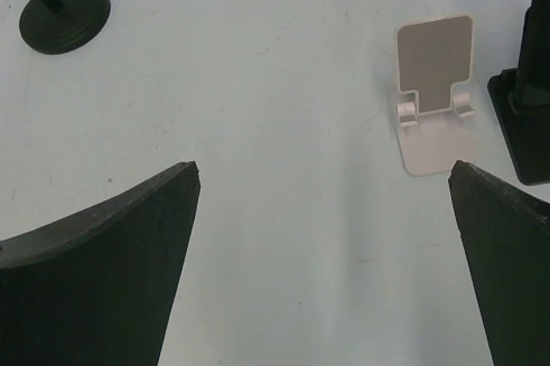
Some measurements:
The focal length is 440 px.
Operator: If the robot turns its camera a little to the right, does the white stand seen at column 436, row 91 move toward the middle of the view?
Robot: yes
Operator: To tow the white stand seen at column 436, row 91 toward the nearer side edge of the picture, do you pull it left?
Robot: no
